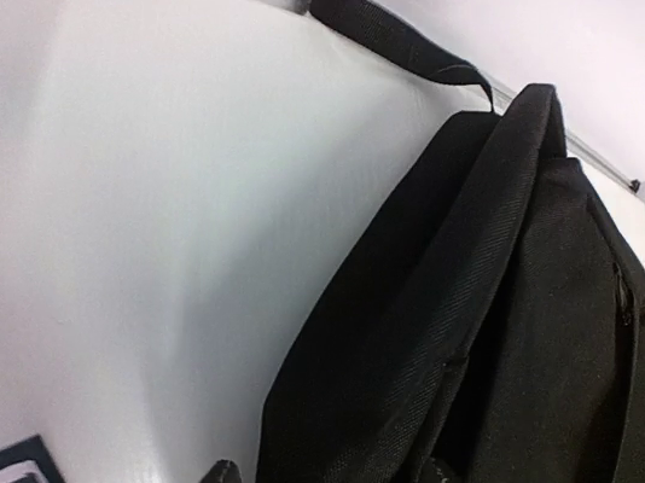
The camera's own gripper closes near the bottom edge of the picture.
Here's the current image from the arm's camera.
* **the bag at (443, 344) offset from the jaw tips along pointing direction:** 2.7 centimeters
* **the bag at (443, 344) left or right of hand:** Right
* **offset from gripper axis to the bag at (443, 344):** 2.9 centimeters right / 2.1 centimeters up
